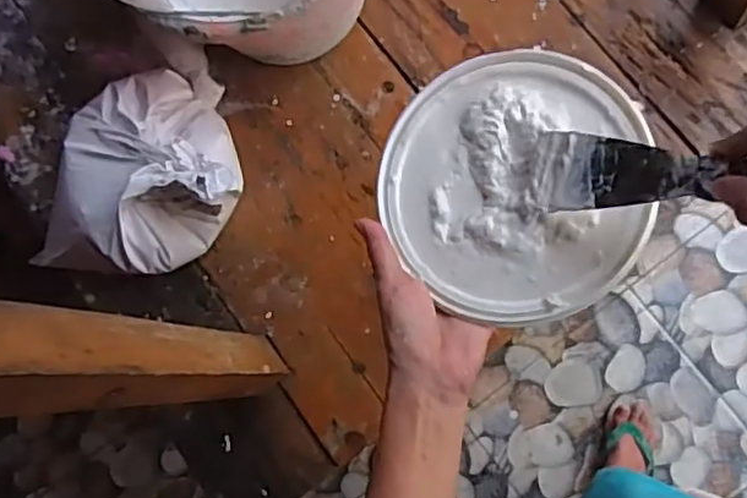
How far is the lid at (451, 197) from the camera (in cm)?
47.0
